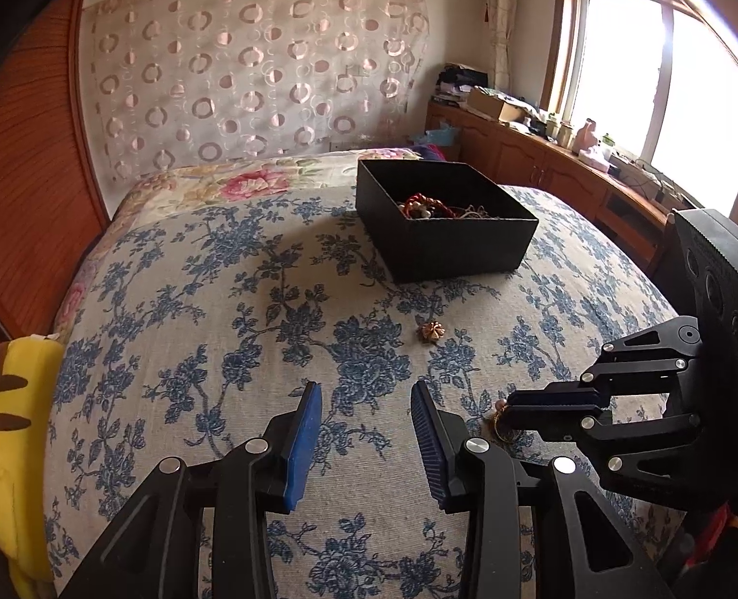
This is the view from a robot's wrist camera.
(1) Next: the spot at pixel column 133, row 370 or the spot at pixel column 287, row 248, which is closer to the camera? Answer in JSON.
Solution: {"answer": "spot at pixel column 133, row 370"}
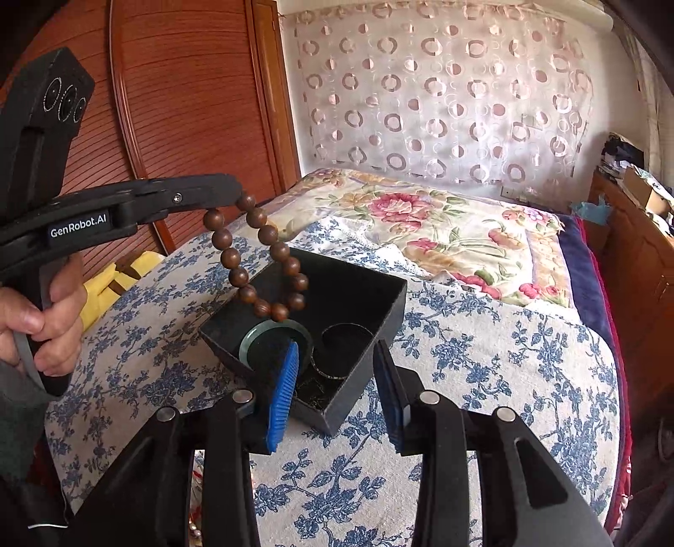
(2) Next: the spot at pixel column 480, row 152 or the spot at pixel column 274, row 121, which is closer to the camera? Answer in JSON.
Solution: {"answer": "spot at pixel column 274, row 121"}
